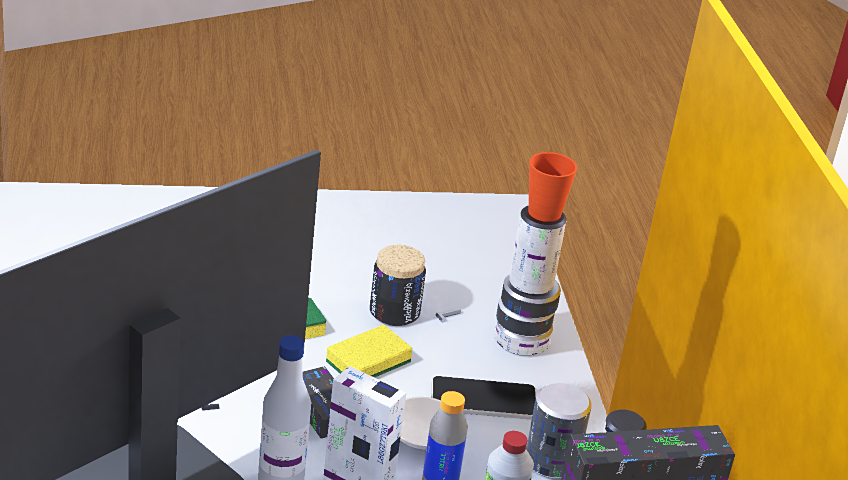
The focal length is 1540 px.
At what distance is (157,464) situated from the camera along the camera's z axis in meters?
1.903

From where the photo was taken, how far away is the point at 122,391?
6.015 ft

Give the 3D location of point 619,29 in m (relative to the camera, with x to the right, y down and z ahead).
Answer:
(0.668, -0.719, 5.265)

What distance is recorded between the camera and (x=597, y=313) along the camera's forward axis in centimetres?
383.4

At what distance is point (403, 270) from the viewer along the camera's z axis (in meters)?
2.258

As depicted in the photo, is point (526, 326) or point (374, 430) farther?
point (526, 326)

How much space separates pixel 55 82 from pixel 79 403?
9.465 ft

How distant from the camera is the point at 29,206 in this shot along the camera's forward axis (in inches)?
97.44

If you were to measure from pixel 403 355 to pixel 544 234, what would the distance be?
26.9cm

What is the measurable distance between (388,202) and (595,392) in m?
0.562

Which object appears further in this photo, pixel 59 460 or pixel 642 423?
pixel 642 423

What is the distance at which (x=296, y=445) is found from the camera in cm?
192.8

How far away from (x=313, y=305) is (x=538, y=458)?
1.435ft

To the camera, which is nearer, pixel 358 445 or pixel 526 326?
pixel 358 445

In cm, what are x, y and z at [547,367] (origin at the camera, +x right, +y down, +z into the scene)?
(18.2, 18.8, 227.0)

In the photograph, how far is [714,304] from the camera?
2445mm

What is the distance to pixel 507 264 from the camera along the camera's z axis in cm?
248.8

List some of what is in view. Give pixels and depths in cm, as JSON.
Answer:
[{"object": "bottle", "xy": [285, 417], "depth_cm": 189.7}, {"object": "can", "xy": [536, 254], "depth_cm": 219.3}]
